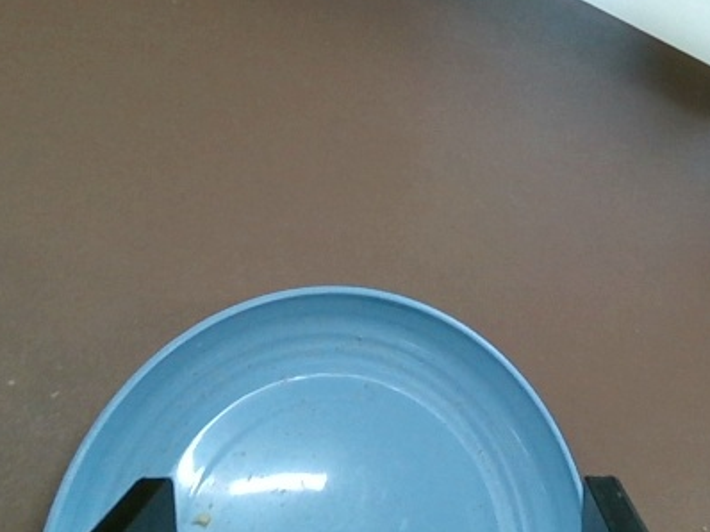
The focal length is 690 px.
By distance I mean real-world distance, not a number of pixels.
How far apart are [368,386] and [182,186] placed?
0.380 feet

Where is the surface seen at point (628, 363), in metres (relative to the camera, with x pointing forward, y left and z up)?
(0.354, -0.144, -0.051)

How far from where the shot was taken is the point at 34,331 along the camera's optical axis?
26.2 cm

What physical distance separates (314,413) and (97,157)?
0.138 metres

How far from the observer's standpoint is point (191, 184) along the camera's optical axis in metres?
0.304

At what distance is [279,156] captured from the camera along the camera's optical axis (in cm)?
32.5

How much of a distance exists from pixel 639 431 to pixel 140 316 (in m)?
0.243

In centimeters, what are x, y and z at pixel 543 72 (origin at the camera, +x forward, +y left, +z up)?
(41.5, -11.7, 12.1)

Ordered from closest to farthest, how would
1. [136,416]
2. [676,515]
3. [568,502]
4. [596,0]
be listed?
[136,416]
[568,502]
[676,515]
[596,0]

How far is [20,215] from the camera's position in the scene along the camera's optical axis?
0.275 meters

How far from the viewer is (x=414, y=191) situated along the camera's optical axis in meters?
0.345

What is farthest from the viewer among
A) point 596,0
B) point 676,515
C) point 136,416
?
point 596,0

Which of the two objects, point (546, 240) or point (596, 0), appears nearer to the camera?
point (546, 240)

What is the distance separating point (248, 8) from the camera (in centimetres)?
35.1

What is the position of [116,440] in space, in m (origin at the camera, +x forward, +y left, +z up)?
(0.238, 0.077, -0.057)

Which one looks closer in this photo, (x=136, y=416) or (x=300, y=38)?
(x=136, y=416)

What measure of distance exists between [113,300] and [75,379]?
0.105ft

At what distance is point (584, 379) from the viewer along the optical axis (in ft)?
1.116

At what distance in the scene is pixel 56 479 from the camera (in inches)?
9.73

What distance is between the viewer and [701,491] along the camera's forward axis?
34.1 centimetres

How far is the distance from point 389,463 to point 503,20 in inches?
11.13

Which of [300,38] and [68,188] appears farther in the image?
[300,38]

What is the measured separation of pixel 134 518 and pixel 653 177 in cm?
37.6
